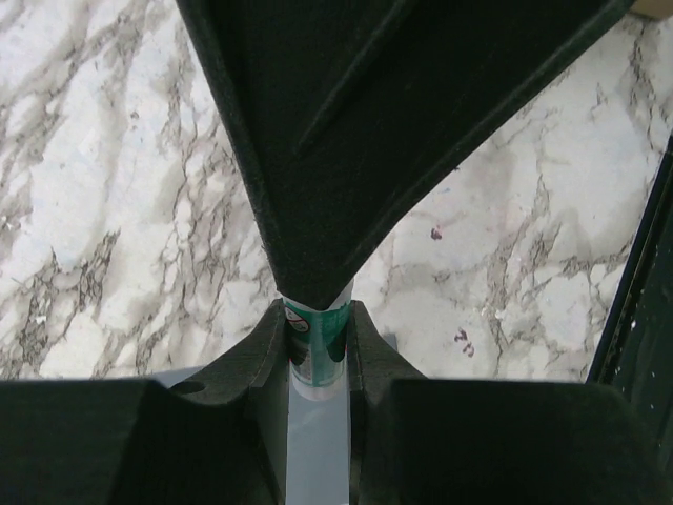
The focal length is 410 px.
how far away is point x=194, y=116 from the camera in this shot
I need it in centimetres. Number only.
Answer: 35.4
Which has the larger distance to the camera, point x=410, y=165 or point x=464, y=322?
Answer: point x=464, y=322
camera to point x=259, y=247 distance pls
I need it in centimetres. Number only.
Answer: 32.9
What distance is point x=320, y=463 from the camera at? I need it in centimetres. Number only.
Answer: 28.5
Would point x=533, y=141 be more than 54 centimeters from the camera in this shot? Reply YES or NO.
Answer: NO.
